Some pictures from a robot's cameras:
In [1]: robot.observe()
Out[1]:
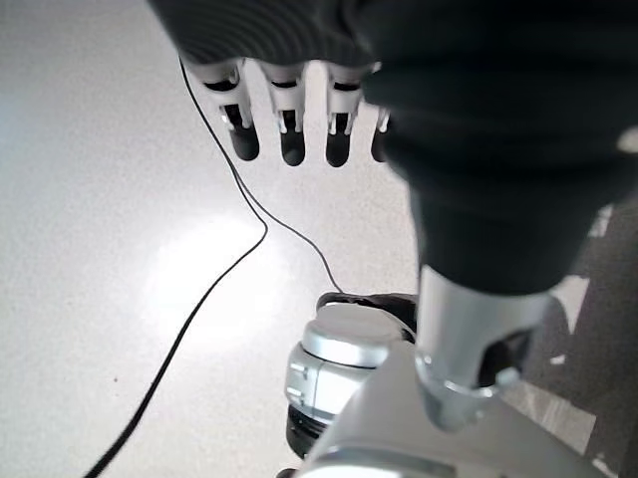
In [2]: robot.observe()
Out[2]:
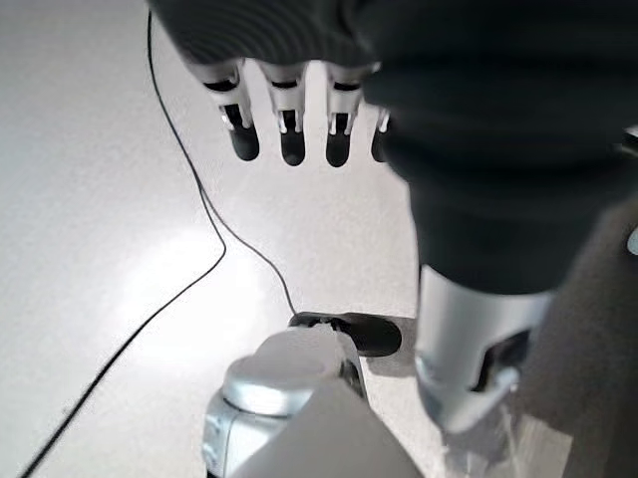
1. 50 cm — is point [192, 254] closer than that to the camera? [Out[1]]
no
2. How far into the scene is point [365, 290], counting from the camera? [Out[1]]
It's roughly 60.8 cm from the lens.
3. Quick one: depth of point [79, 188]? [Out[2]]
Maybe 67.7 cm.
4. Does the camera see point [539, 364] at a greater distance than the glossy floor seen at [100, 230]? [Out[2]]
no
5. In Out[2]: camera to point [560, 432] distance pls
Its depth is about 52.6 cm.
